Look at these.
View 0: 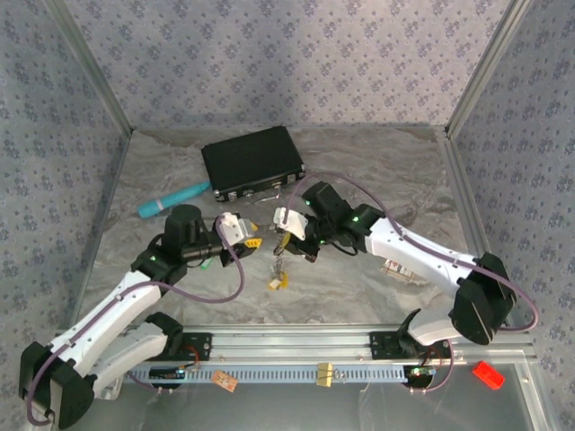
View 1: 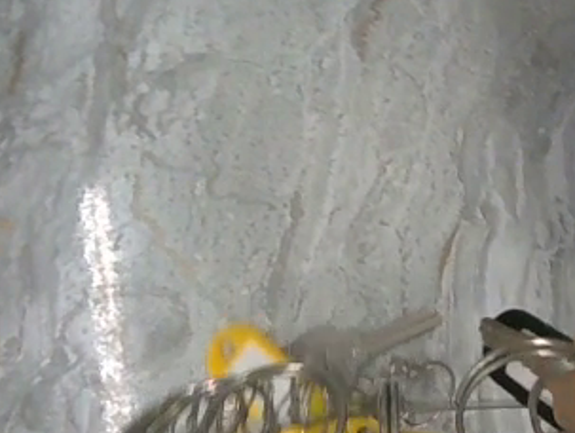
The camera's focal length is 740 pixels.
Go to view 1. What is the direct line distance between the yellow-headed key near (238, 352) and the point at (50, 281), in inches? 3 inches
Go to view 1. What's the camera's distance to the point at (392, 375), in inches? 10 inches
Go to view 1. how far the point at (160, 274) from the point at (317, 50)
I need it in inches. 4 inches
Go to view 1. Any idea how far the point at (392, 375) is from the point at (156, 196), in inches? 4 inches
